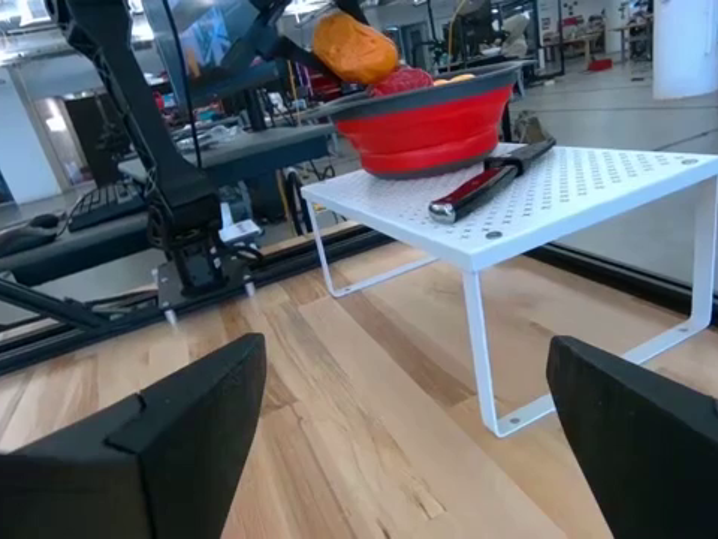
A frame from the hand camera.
* **viewer distance to the spot at pixel x=581, y=195:** 317 millimetres
* **the spot at pixel x=129, y=328 distance from lens:** 621 millimetres
* **sensor-to-spot at pixel x=100, y=44 distance:** 561 millimetres
* **the spot at pixel x=503, y=276 camera depth:** 544 millimetres
